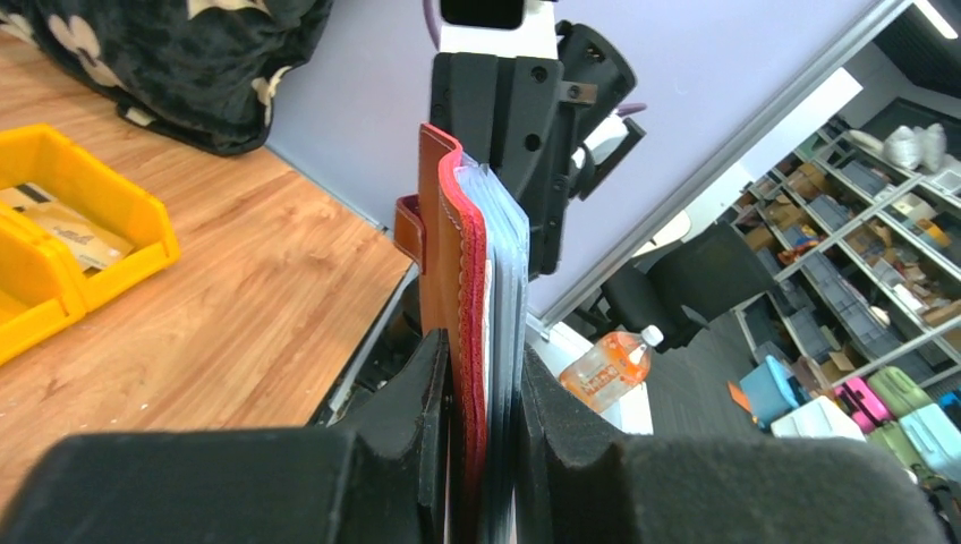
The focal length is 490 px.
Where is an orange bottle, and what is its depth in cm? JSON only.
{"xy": [612, 368], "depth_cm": 80.9}
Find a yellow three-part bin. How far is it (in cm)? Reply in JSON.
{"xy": [48, 294], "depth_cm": 43.5}
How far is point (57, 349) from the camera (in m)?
0.445
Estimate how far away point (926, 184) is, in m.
4.256
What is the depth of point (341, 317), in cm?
68.4
